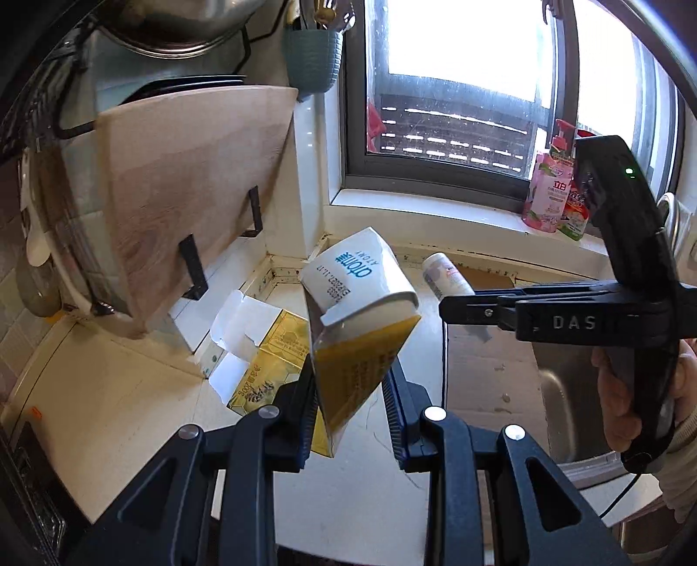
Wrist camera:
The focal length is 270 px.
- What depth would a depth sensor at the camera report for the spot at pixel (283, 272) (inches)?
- 21.0 inches.
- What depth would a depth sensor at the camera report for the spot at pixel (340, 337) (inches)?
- 3.0 inches.
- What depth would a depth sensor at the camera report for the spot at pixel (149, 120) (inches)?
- 4.5 inches.
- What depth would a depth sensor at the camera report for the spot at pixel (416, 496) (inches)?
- 9.2 inches.
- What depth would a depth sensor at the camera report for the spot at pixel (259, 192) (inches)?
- 14.6 inches.
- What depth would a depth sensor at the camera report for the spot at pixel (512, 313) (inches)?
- 4.5 inches.
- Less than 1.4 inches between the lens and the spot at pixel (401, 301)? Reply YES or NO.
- NO.
